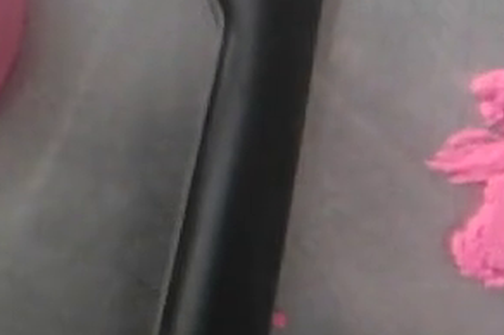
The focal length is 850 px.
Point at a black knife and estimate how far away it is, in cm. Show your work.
Location: (223, 258)
Endpoints: (176, 253), (278, 269)
Span in the image = sqrt((278 - 176)**2 + (269 - 253)**2) = 103 px
Physical span ~ 1.9 cm
Distance from the camera = focal length * physical span / span in the image = 850 * 1.9 / 103 = 15.7 cm
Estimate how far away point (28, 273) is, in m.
0.157
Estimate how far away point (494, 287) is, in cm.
16.5
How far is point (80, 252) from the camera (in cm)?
15.7
